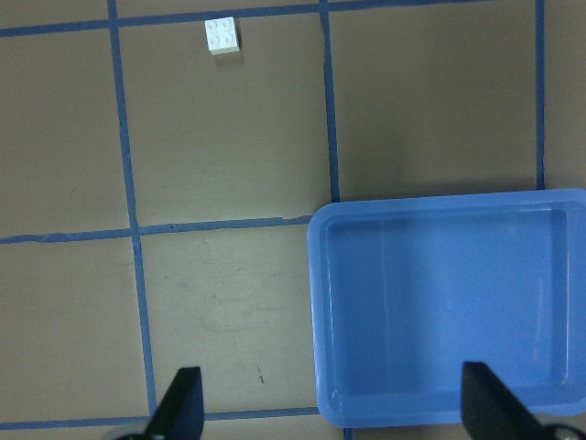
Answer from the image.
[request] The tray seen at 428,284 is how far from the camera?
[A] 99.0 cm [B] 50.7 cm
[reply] B
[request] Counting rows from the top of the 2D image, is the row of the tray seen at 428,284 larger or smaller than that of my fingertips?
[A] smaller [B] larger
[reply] A
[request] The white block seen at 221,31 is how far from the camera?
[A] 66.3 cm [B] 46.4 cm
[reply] B
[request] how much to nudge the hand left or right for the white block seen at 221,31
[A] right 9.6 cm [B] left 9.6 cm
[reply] B
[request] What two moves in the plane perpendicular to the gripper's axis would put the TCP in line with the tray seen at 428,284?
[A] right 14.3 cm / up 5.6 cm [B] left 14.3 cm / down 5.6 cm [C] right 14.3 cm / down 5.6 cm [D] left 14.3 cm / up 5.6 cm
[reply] C
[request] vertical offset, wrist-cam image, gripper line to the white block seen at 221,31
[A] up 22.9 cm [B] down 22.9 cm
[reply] A
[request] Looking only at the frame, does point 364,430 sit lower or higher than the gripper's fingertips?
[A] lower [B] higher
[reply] A
